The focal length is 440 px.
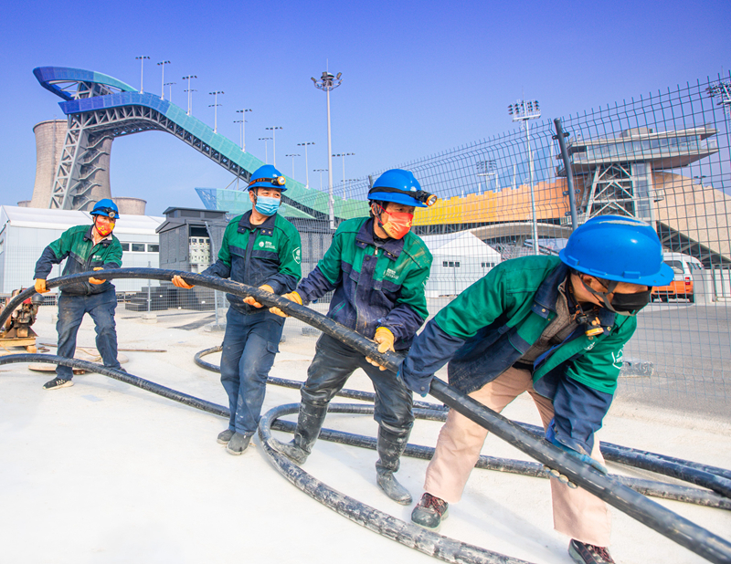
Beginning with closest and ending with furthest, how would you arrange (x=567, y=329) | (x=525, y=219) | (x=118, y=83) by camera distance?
(x=567, y=329) → (x=525, y=219) → (x=118, y=83)

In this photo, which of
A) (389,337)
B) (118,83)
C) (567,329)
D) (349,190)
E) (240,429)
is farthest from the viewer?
(118,83)

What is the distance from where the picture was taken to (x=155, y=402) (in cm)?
417

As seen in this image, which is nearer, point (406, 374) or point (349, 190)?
point (406, 374)

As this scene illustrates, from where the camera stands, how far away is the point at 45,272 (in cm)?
452

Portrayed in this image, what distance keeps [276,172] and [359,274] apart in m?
1.24

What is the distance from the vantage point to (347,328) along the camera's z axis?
2.33 m

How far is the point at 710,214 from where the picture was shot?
157 inches

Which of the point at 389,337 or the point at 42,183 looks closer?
the point at 389,337

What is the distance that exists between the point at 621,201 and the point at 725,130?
1030 millimetres

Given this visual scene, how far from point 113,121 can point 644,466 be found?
4199 centimetres

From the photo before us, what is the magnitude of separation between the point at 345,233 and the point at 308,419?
118 centimetres

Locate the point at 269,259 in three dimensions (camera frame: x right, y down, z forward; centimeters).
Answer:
(-71, -16, 323)

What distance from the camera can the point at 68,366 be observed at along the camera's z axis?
4.53 meters

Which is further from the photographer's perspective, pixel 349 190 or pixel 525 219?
pixel 349 190

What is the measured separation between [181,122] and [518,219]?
3644 cm

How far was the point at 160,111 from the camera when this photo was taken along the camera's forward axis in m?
35.0

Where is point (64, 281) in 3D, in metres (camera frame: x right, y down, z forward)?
(-2.73, 0.00, 3.97)

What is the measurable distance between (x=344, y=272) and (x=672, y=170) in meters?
3.50

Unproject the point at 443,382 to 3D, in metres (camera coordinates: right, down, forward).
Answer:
(0.35, 0.45, 1.97)

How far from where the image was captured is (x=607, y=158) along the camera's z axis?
459 cm

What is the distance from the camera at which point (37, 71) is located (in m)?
34.4

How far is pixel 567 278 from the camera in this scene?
181cm
